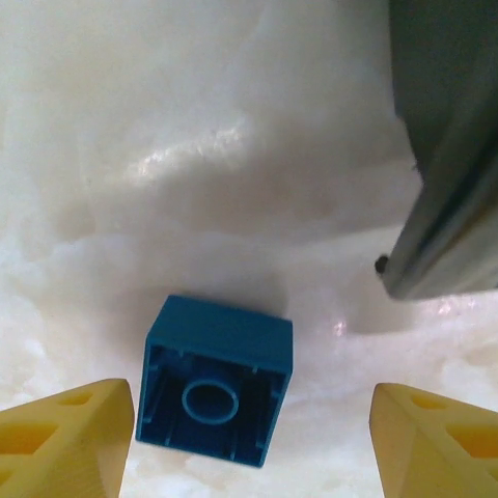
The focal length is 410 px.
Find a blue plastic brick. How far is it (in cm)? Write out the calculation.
Position in the image: (217, 374)
Endpoints: (198, 452), (229, 307)
Apparent span = √((229 − 198)² + (452 − 307)²) = 148 px
Actual span ≈ 3.6 cm
Distance from the camera = focal length × actual span / apparent span = 410 × 3.6 / 148 = 10.0 cm
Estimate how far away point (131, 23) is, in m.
0.082
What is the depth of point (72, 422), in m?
0.070
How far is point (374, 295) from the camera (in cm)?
10.2
